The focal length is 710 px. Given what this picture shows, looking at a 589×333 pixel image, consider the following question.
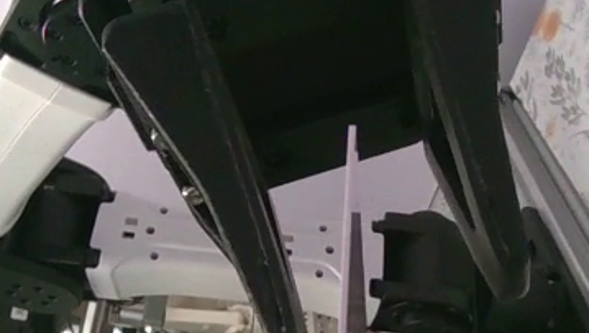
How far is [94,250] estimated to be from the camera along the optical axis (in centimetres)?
46.7

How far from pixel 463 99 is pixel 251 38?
5.7cm

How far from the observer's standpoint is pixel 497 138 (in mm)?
134

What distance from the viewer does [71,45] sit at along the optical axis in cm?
28.6

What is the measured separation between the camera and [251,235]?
5.23 inches

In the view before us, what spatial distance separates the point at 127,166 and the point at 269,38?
622 mm

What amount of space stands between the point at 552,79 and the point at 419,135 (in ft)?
1.545

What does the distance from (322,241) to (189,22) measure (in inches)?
13.14

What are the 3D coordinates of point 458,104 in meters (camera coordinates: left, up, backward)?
(-0.032, 0.012, -0.137)

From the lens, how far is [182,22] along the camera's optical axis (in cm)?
15.1

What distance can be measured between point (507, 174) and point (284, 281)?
4.7cm

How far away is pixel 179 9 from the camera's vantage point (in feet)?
0.502

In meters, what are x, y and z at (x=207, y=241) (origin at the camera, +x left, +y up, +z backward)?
(0.057, -0.051, -0.476)

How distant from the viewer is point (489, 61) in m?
0.139

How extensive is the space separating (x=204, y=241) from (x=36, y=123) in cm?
16.4

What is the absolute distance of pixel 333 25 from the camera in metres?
0.171

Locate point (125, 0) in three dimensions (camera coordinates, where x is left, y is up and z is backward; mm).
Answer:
(39, 38, -169)

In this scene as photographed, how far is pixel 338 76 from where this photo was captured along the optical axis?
0.185m
